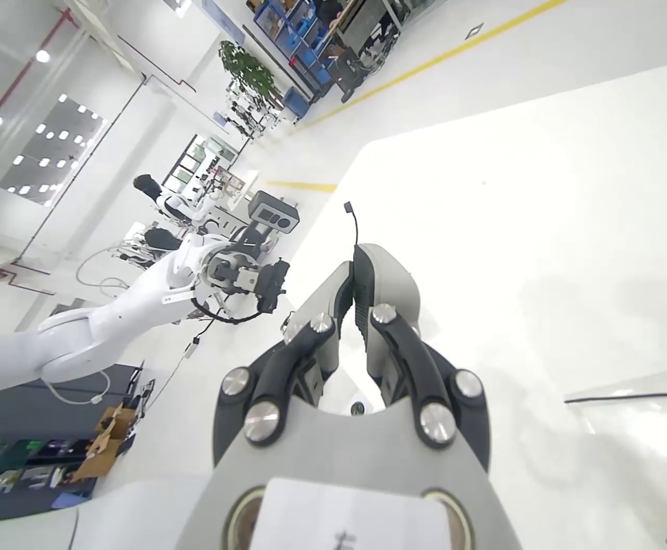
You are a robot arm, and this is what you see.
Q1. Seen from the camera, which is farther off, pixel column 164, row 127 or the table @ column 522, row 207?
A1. Pixel column 164, row 127 lies farther out.

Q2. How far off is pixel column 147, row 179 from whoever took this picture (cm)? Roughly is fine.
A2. It's roughly 236 cm from the lens.

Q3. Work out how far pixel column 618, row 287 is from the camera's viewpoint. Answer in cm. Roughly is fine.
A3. Its depth is about 24 cm.

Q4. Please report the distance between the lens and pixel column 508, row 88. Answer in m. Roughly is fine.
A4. 1.42 m.

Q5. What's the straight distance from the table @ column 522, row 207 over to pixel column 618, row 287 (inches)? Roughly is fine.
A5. ~6 in

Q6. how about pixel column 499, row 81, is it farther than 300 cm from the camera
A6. no

